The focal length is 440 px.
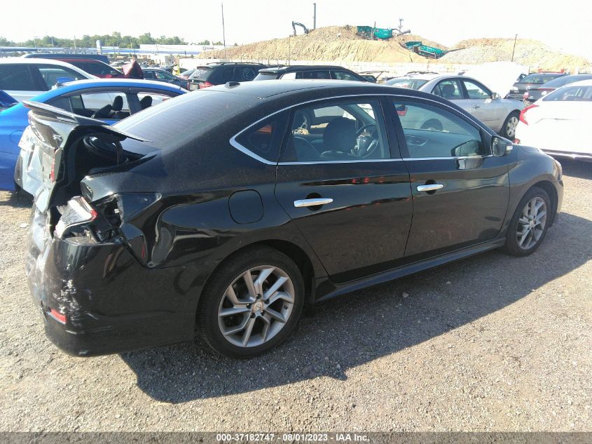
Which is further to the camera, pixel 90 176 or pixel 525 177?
pixel 525 177

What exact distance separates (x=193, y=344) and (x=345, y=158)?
1676 mm

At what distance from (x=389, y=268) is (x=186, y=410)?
181cm

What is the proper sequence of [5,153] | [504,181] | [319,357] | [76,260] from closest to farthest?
[76,260], [319,357], [504,181], [5,153]

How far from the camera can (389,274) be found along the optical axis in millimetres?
3473

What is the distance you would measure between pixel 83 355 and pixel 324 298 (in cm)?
157

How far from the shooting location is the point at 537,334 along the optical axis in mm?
3252

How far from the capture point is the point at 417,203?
3.40m

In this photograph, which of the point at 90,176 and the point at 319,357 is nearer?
the point at 90,176

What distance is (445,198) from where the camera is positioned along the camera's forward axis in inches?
141

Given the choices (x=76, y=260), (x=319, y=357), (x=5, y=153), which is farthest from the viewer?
(x=5, y=153)

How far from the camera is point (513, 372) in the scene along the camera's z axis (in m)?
2.84

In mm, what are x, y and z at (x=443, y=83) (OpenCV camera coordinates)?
(3304, -3084, 9859)

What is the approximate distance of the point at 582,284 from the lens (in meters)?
4.02

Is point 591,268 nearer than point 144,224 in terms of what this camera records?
No

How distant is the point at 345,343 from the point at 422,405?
697 millimetres

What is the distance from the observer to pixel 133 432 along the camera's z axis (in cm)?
230

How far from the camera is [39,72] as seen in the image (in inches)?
324

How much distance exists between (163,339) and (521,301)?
291cm

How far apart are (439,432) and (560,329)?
1589mm

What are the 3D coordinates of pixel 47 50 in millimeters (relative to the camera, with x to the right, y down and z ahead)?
(-19868, -13751, 35344)

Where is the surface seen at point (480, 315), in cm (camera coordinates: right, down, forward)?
(146, 73, 347)

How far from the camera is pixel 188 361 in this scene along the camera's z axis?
2.86 m
